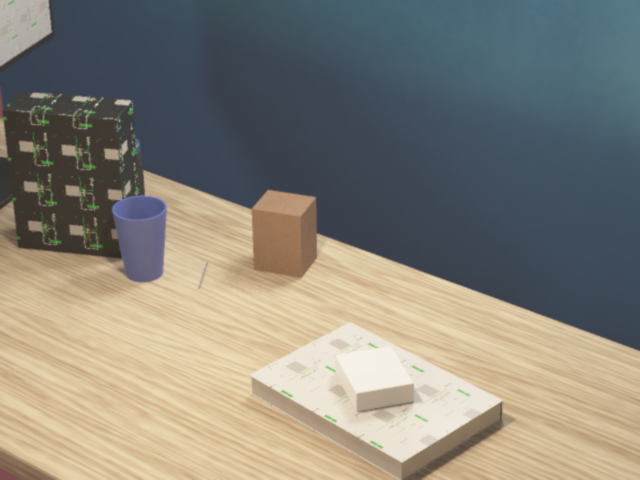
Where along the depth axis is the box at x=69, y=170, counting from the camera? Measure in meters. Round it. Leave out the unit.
2.2

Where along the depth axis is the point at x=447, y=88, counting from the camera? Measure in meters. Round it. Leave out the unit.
2.5

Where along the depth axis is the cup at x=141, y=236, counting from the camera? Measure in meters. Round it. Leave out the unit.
2.2

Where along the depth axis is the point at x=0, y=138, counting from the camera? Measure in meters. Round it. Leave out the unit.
2.6

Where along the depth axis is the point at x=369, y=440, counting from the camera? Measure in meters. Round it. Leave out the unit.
1.9

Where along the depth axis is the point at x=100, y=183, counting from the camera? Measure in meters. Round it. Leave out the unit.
2.2

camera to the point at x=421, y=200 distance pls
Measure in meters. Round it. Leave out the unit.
2.6

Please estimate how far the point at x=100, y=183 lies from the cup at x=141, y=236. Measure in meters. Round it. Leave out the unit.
0.1

